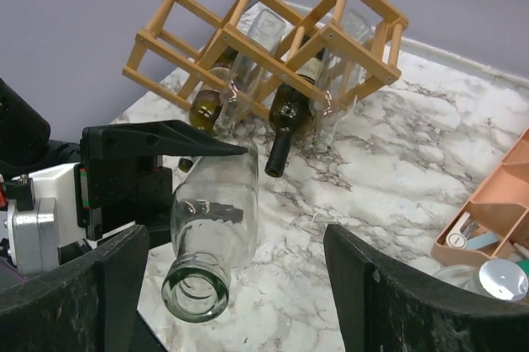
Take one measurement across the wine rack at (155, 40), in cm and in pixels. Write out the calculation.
Actual size ≈ 42.6 cm
Edge pixels: (132, 50), (399, 50)
Size in the image = 399 - 132 = 267 px
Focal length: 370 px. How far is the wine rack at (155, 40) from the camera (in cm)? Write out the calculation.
Depth = focal length × actual size / size in the image = 370 × 42.6 / 267 = 59.0 cm
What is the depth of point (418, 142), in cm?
61.6
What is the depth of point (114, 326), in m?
0.11
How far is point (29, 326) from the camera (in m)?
0.07
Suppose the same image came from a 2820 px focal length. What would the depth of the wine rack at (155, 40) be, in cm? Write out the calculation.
Depth = focal length × actual size / size in the image = 2820 × 42.6 / 267 = 449.9 cm
